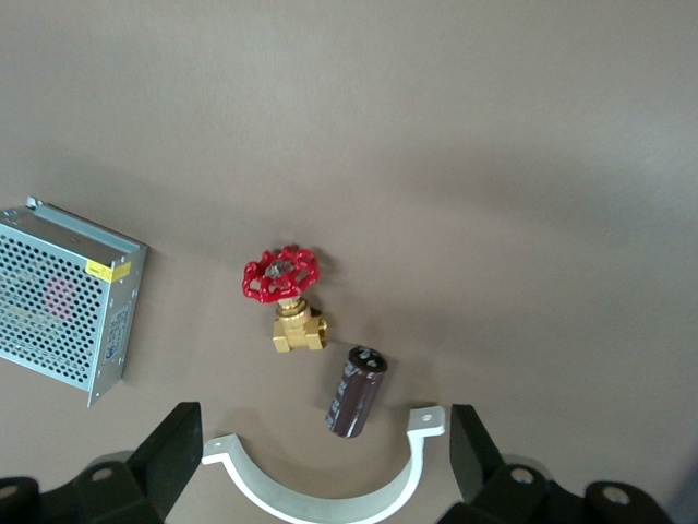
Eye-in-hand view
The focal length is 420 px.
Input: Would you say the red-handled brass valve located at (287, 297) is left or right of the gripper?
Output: Left.
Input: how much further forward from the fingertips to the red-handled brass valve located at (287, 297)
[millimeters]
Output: Approx. 97 millimeters.
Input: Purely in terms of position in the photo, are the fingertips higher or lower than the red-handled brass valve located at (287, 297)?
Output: Lower.
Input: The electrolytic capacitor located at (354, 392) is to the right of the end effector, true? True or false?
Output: True.
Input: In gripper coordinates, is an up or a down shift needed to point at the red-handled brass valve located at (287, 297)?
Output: Up.
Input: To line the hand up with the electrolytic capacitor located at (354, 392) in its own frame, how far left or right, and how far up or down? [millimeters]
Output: Right 12 millimeters and down 37 millimeters.
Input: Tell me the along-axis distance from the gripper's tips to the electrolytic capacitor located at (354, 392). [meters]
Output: Approx. 0.127 meters.
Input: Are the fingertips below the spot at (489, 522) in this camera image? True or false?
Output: False.
